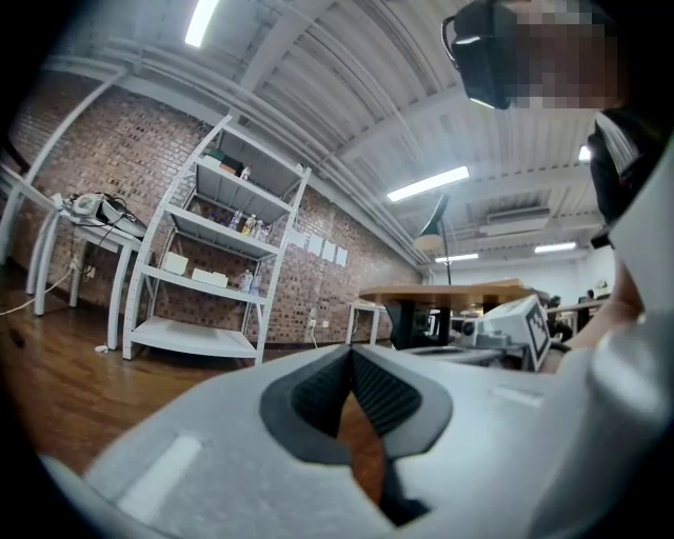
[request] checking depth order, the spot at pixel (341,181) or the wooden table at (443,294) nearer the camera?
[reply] the wooden table at (443,294)
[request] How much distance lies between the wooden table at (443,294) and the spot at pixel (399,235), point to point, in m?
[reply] Just about 3.269 meters.
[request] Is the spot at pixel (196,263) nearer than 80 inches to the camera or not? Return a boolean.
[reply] true
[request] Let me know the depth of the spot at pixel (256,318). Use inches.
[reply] 60.9 inches, roughly.
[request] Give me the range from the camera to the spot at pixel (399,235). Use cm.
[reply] It's 338.0 centimeters away.
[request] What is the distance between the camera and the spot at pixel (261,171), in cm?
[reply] Approximately 138.4 centimeters.
